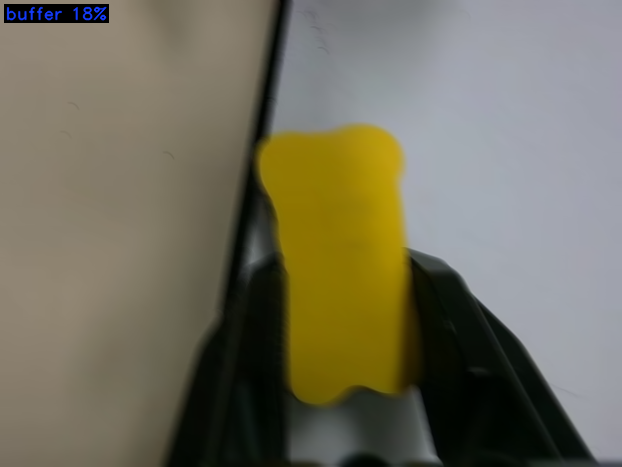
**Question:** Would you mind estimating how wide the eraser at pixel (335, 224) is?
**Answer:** Roughly 2.8 cm

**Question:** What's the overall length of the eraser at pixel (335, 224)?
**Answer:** Roughly 6.0 cm

